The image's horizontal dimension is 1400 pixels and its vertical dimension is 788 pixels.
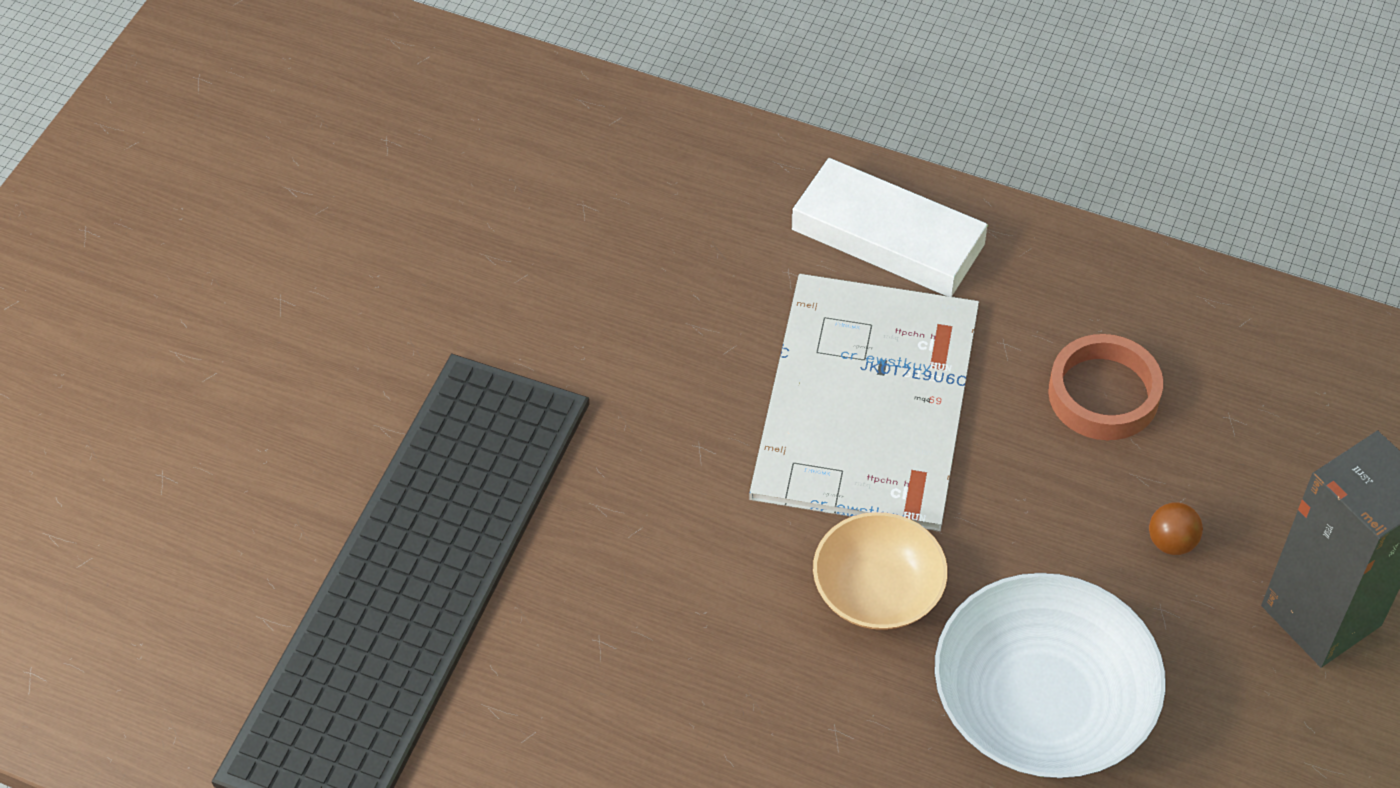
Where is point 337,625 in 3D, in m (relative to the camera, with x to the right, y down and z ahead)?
(-0.289, 0.185, 1.813)

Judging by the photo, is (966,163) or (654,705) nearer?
(654,705)

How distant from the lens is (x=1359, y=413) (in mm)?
1940

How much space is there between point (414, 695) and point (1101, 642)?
1.781ft

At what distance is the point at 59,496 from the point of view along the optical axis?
6.252 feet

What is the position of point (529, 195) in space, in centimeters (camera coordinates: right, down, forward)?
(-15.7, -18.2, 208.8)

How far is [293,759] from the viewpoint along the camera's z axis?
174.6cm

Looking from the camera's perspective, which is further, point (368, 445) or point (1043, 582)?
point (368, 445)

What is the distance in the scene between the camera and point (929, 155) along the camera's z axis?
3.09m

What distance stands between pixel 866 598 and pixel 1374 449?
1.361ft

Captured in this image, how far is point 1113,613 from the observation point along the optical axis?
179.3 centimetres

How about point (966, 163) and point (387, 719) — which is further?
point (966, 163)

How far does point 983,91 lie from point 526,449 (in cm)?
143.7

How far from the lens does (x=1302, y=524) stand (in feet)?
5.64

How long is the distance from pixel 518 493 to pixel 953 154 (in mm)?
1370

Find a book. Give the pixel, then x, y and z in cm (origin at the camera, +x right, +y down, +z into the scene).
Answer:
(866, 401), at (14.2, 0.6, 193.9)

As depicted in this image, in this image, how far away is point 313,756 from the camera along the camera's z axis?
1751 mm

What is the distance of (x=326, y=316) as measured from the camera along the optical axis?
201.1cm
